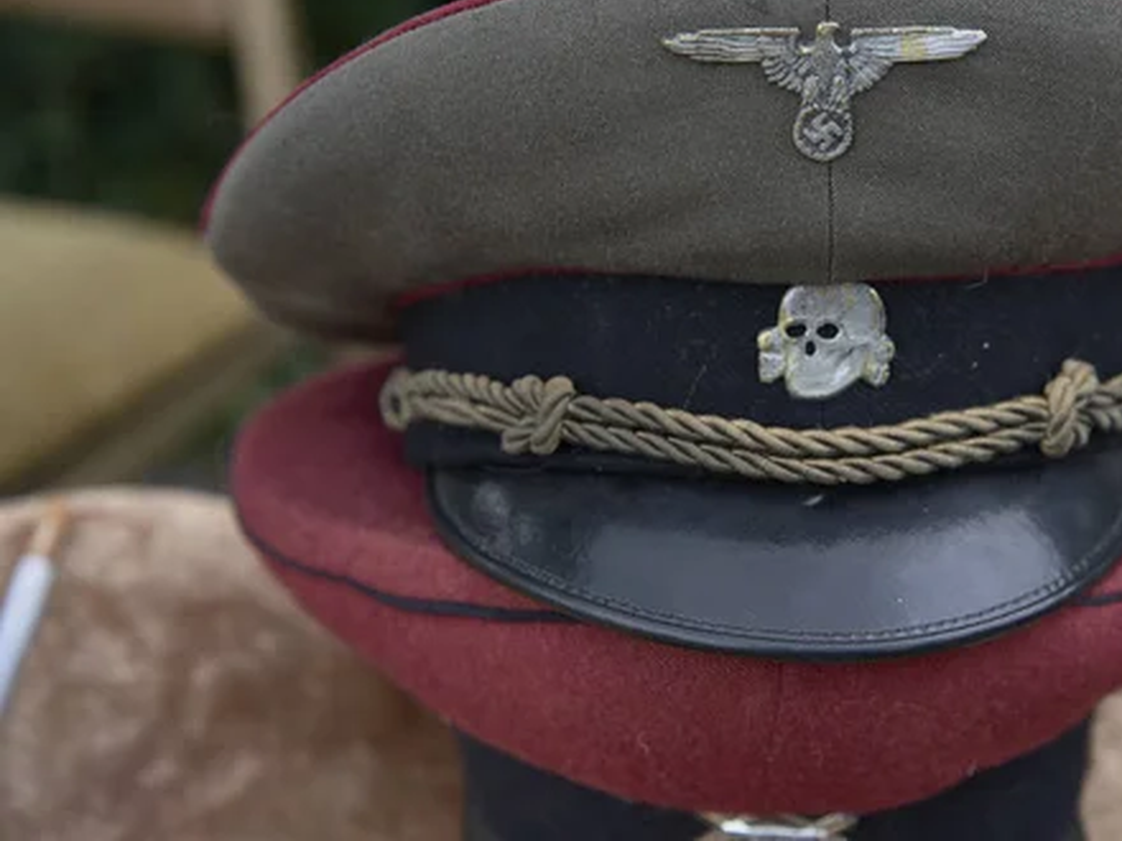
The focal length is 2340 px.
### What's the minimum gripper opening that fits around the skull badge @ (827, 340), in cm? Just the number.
2.9

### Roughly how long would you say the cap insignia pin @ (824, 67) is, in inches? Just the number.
2.6

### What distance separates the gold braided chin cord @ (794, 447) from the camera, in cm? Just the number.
51.8

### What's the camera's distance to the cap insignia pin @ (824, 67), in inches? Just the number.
19.2

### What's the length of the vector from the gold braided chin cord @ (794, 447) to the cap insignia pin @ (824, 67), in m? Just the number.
0.087

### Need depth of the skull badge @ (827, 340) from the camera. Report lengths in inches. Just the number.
20.6

